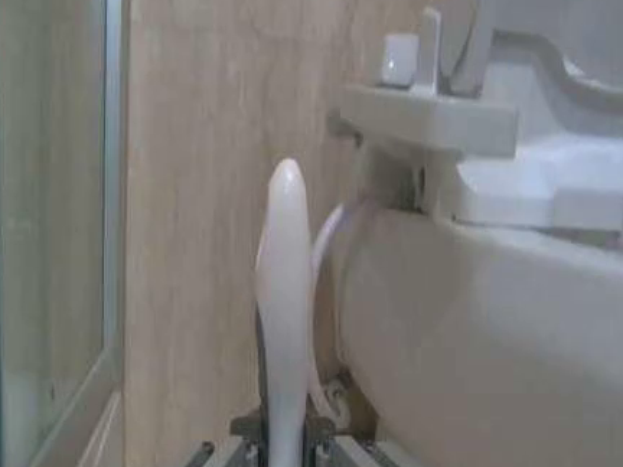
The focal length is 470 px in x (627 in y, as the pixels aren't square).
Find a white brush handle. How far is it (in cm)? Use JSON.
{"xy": [286, 307], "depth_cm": 17.5}
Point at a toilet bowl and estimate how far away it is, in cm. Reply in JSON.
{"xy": [548, 395], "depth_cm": 32.3}
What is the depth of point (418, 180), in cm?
51.6
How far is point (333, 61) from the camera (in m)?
0.798
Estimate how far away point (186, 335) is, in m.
0.836
